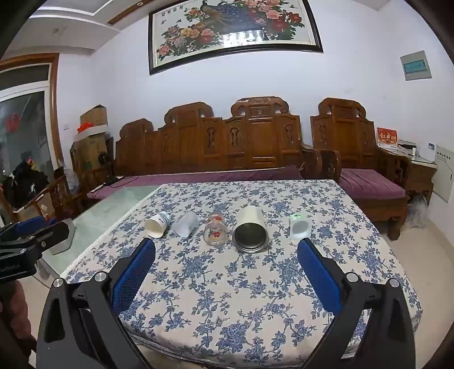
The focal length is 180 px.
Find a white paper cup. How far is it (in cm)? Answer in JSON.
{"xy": [157, 224], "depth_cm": 51.4}
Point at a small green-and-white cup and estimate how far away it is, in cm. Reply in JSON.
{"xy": [299, 226], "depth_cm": 44.3}
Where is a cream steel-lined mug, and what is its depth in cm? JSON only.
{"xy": [250, 229], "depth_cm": 45.4}
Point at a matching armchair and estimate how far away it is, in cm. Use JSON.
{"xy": [369, 176], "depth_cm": 102.9}
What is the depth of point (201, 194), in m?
0.822
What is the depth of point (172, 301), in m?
0.305
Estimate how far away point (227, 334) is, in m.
0.230
